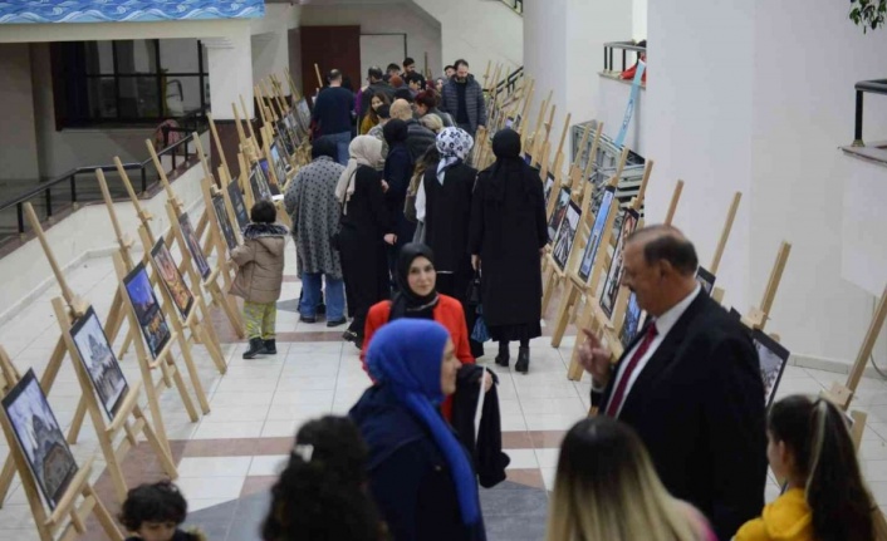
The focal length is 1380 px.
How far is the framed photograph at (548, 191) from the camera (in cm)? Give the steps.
Endpoints: (552, 173), (545, 206)
Real span ≈ 32.1 cm
Span in the image = √((552 − 545)² + (206 − 173)²) = 34 px
Depth = focal length × real span ÷ span in the image = 1380 × 32.1 ÷ 34 = 1302.9 cm
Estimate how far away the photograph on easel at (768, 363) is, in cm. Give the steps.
Endpoints: (755, 328), (770, 404)
Real span ≈ 34.0 cm
Span in the image = √((770 − 755)² + (404 − 328)²) = 77 px
Depth = focal length × real span ÷ span in the image = 1380 × 34.0 ÷ 77 = 609.4 cm
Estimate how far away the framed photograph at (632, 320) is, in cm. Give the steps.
Endpoints: (635, 295), (622, 346)
Real span ≈ 32.1 cm
Span in the image = √((635 − 622)² + (346 − 295)²) = 53 px
Depth = focal length × real span ÷ span in the image = 1380 × 32.1 ÷ 53 = 835.8 cm
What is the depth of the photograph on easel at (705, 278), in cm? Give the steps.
Endpoints: (699, 266), (711, 295)
Real span ≈ 16.5 cm
Span in the image = √((711 − 699)² + (295 − 266)²) = 31 px
Depth = focal length × real span ÷ span in the image = 1380 × 16.5 ÷ 31 = 734.5 cm
